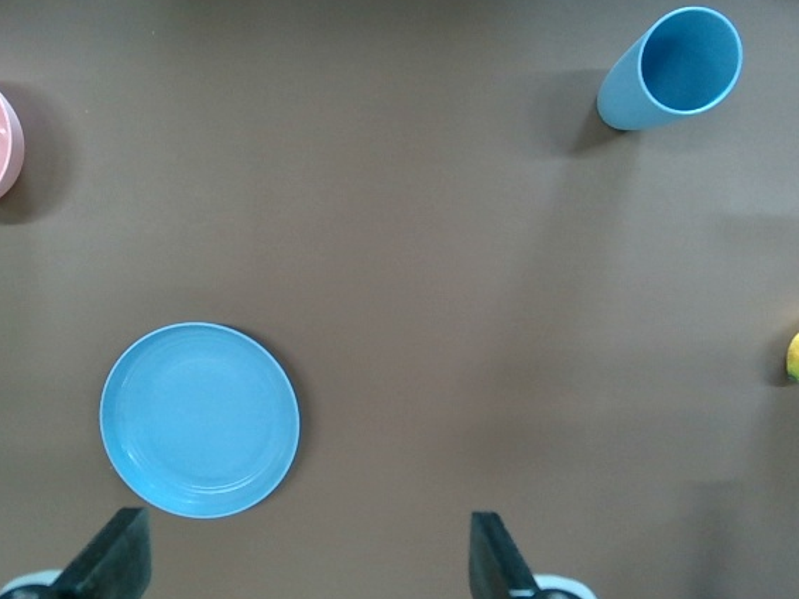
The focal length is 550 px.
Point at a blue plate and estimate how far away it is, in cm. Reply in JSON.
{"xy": [198, 408], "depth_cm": 55.7}
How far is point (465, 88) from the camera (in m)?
0.517
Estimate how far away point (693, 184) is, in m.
0.523
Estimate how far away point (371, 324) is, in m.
0.546
